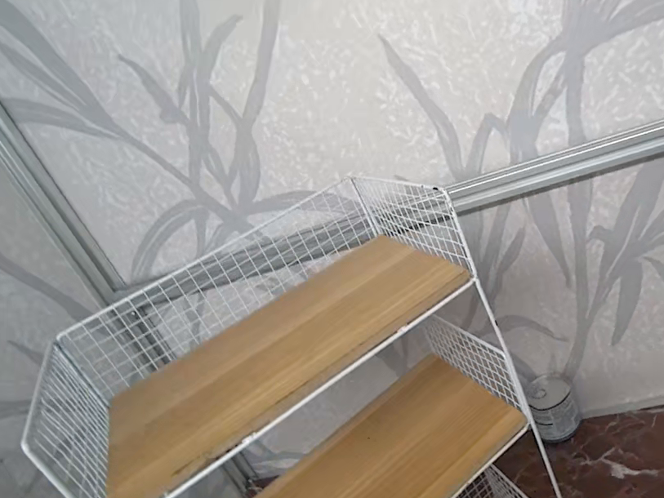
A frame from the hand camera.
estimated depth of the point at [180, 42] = 31.1 inches
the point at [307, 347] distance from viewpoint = 18.7 inches
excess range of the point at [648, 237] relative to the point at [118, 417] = 5.4 inches
